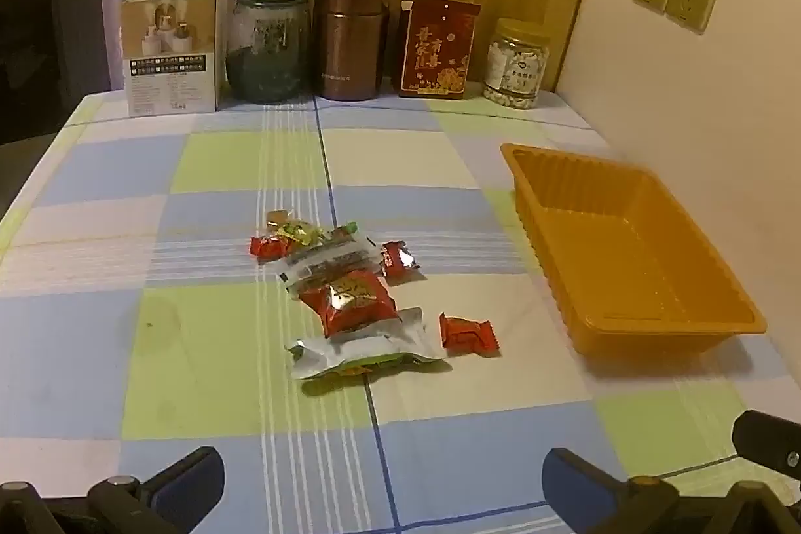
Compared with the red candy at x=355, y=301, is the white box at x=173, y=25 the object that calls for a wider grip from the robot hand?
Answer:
yes
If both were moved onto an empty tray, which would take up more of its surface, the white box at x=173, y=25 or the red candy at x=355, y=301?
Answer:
the white box
